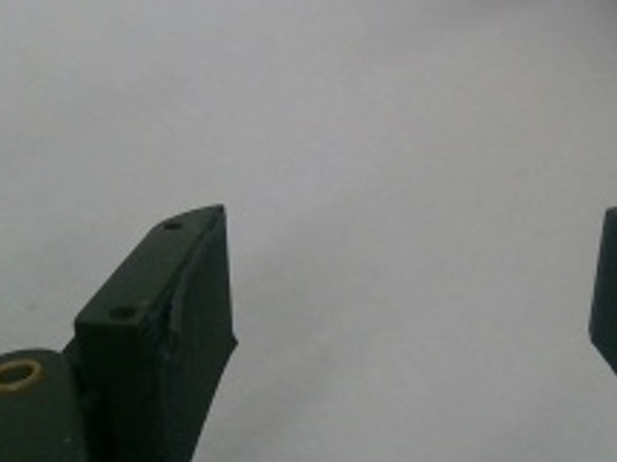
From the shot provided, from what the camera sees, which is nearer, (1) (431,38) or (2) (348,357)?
(2) (348,357)

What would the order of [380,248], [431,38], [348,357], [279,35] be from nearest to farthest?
1. [348,357]
2. [380,248]
3. [279,35]
4. [431,38]

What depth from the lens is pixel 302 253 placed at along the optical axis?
0.184 m

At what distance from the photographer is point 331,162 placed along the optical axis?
0.673 feet

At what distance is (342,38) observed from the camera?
0.238 metres

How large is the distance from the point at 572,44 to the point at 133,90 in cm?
20.0

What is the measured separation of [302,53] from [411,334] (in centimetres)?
11.1

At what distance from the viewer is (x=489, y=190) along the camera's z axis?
0.219 metres

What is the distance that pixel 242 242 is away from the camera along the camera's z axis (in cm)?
18.0

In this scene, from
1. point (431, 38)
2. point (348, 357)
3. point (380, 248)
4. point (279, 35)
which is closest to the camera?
point (348, 357)

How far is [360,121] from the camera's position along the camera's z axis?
21.8 centimetres

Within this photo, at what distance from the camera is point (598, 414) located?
0.183 meters

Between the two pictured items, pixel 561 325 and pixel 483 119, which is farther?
pixel 483 119

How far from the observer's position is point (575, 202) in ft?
0.750

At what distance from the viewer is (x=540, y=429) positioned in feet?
0.576

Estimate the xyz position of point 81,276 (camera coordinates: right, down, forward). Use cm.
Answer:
(-5.7, 1.2, 16.2)

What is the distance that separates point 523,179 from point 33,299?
6.57 inches

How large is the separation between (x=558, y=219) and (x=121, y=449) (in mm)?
187

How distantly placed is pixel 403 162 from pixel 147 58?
9.1cm

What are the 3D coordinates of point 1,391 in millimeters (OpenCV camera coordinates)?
(-34, 18, 70)

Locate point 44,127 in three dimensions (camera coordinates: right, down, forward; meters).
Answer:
(-0.074, -0.029, 0.182)

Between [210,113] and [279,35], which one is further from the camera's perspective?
[279,35]
